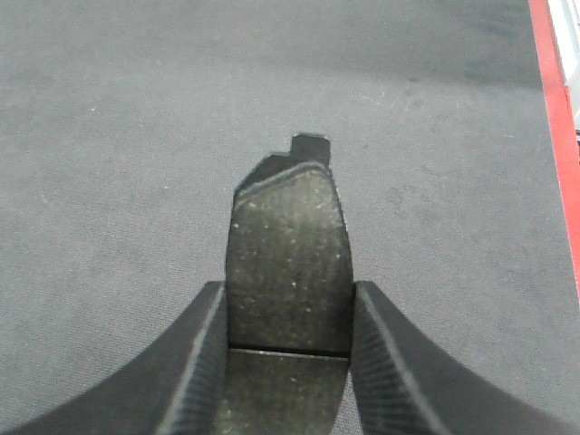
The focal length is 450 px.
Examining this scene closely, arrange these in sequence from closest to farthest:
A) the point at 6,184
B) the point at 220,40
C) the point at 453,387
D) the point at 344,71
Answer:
the point at 453,387 → the point at 6,184 → the point at 344,71 → the point at 220,40

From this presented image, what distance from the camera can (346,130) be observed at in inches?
22.32

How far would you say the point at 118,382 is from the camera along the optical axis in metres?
0.075

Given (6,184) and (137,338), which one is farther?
(6,184)

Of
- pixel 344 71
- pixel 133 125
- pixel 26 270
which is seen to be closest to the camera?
pixel 26 270

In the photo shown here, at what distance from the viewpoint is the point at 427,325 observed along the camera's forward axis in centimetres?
41.5

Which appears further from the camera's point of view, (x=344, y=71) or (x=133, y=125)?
(x=344, y=71)

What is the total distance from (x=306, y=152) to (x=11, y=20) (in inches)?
30.76

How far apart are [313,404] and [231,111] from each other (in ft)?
1.646

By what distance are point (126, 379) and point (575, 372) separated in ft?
1.433

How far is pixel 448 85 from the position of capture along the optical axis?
61.4 cm

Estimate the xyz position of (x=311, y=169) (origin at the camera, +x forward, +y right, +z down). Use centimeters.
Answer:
(12.5, 0.6, -0.9)

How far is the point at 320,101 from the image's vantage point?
60.0 cm

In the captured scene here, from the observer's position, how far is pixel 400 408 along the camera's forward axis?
74 mm

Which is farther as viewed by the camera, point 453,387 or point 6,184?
point 6,184

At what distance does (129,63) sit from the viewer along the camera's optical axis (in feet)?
2.128

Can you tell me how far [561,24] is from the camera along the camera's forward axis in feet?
2.345

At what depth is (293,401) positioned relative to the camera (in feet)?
0.414

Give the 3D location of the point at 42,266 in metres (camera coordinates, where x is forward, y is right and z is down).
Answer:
(0.459, -0.252, 0.067)

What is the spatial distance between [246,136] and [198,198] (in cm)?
11.0

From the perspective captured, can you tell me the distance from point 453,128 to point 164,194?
1.196 feet

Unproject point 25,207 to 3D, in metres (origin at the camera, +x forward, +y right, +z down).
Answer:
(0.502, -0.294, 0.007)

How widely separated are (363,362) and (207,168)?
0.452m
